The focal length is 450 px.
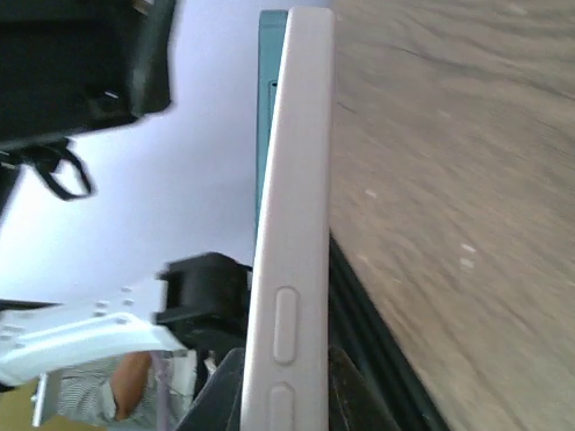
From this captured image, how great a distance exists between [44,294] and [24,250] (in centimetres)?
9.6

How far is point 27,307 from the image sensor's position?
17.91 inches

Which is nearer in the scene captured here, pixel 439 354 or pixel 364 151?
pixel 439 354

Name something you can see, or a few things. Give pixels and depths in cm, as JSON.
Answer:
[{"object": "phone", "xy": [288, 223], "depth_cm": 7.7}]

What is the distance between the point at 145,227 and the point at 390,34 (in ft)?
1.64

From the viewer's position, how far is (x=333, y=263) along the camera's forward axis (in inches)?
17.75

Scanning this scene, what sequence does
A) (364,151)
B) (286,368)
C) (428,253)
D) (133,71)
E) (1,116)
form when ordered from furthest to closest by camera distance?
(364,151), (428,253), (133,71), (1,116), (286,368)

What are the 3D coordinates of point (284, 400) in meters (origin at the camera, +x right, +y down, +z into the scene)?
(0.000, 0.025, 0.061)

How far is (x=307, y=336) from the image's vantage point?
6.6 centimetres

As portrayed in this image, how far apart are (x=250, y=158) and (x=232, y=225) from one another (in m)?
0.12

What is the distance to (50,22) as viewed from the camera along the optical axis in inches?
6.92

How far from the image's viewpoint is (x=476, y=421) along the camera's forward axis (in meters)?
0.23

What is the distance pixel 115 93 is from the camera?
204 mm

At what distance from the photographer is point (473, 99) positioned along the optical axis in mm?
264

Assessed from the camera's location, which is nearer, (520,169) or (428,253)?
(520,169)

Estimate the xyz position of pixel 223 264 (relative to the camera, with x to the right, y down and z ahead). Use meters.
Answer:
(-0.061, 0.047, 0.433)

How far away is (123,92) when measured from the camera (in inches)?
8.13

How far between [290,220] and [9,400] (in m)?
4.07
